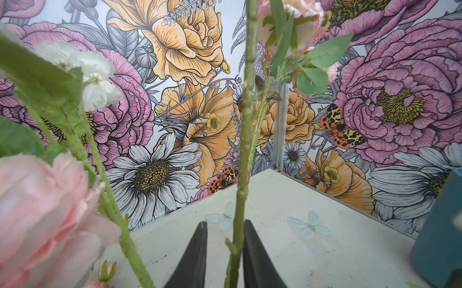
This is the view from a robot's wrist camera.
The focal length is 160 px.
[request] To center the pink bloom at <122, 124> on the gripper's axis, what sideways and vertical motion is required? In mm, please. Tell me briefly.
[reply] It's 262 mm left and 71 mm down.
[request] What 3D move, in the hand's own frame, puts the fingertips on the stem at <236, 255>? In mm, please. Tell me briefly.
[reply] I'd say 7 mm right, 10 mm down and 7 mm back.
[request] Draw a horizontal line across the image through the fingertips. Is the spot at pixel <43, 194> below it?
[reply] No.
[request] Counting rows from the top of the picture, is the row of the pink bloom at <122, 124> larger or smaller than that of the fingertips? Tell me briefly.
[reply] The row number is smaller for the pink bloom at <122, 124>.
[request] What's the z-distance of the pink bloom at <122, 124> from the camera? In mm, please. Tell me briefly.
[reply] Close to 424 mm.
